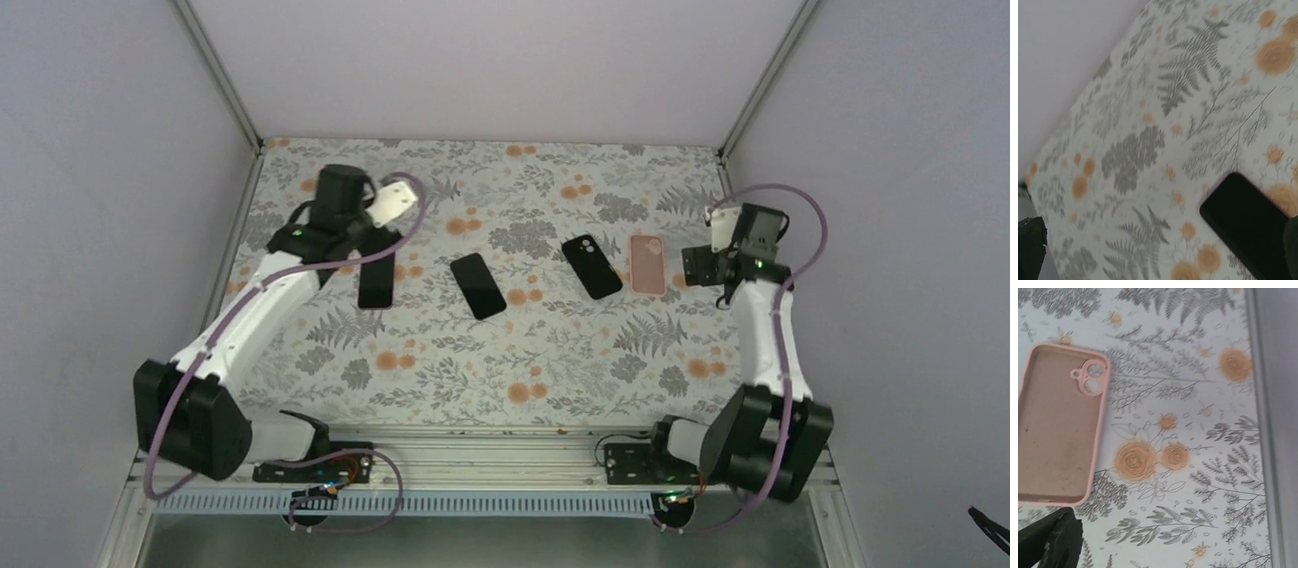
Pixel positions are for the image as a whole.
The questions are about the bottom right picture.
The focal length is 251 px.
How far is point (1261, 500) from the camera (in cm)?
28.8
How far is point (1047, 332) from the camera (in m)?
0.257
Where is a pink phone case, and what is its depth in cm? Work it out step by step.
Pixel: (1052, 425)
Endpoints: (1039, 503), (1069, 346)
Size in the image = sqrt((1069 - 1039)^2 + (503 - 346)^2) = 160 px
Actual size: about 15.6 cm
Depth = focal length * actual size / size in the image = 251 * 15.6 / 160 = 24.5 cm
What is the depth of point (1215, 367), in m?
0.312
